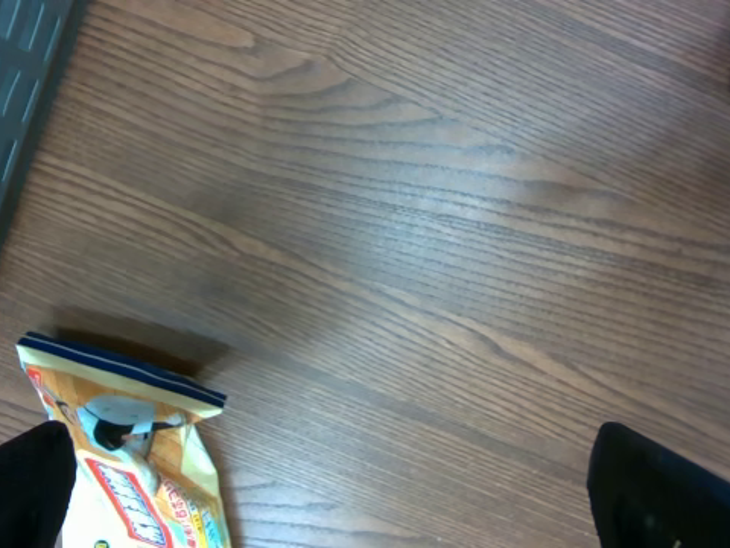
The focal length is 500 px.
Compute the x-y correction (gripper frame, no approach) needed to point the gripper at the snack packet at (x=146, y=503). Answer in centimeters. left: 11.0 / down: 19.3
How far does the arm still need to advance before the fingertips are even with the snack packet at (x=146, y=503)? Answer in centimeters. 14.4
